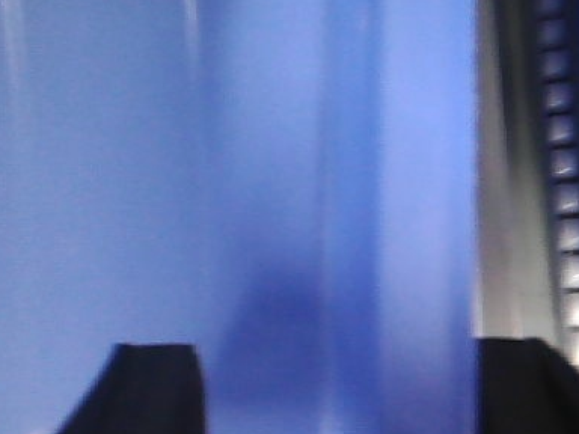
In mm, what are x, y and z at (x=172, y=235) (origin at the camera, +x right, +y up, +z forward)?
(-30, -5, 196)

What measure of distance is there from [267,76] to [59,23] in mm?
70

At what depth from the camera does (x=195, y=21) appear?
226 mm

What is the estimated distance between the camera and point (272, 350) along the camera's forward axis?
20.9 centimetres

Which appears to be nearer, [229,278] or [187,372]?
[187,372]

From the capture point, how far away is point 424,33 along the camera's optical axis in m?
0.12

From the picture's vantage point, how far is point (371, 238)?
12.2 centimetres

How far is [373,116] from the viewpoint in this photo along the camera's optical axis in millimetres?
123

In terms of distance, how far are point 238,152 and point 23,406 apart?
0.292ft

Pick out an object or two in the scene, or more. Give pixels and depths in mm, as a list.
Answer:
- tray [64,152]: 209 mm

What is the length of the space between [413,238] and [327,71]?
0.341 ft

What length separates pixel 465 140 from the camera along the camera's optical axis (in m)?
0.12

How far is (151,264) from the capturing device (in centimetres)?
19.2

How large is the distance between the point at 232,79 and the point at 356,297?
0.11 metres

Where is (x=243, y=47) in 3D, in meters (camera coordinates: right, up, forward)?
(-0.013, 0.050, 0.217)

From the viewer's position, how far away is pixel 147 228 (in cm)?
19.6

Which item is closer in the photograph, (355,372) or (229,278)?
(355,372)
